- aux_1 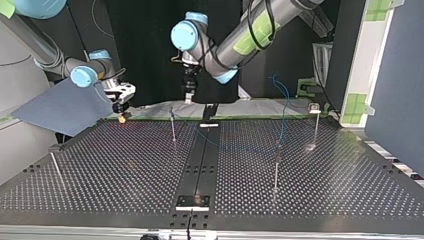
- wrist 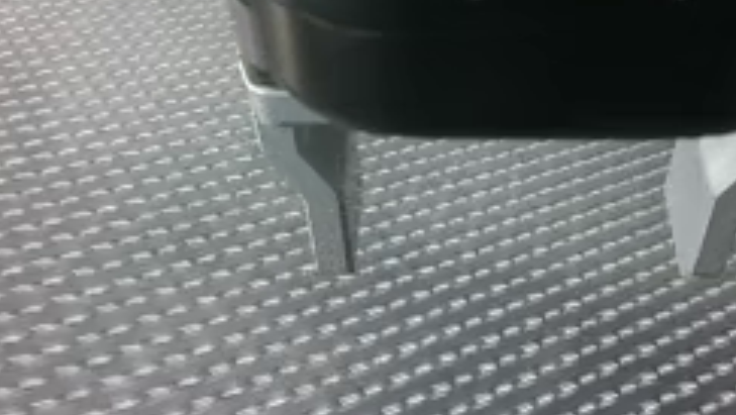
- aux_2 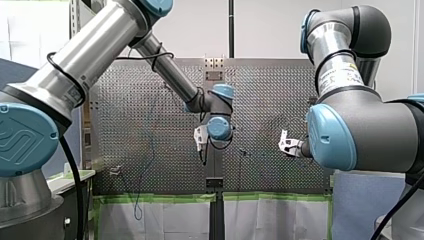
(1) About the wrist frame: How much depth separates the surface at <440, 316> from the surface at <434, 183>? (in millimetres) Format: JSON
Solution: {"estimate_mm": 92}
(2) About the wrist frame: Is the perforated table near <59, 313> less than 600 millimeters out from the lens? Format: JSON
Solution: {"estimate": true}
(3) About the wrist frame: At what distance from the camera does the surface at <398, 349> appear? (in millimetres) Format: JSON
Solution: {"estimate_mm": 447}
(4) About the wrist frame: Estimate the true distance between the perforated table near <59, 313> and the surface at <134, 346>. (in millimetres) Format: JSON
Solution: {"estimate_mm": 41}
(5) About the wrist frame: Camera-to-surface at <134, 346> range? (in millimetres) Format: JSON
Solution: {"estimate_mm": 430}
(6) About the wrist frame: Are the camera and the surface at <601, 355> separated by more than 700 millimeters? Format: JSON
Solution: {"estimate": false}
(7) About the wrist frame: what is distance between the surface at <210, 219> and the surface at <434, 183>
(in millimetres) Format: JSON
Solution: {"estimate_mm": 137}
